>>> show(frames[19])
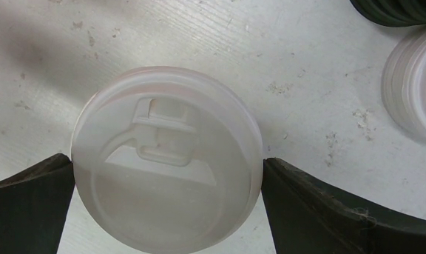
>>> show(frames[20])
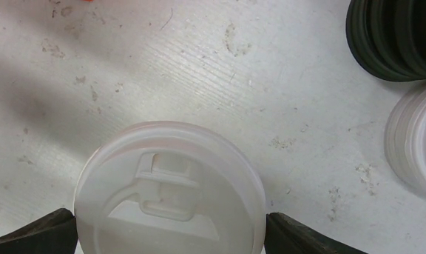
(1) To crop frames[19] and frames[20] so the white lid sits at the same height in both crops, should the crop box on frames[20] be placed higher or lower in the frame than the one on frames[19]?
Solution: lower
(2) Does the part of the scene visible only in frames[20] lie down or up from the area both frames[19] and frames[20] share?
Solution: up
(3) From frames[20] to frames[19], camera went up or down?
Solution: down
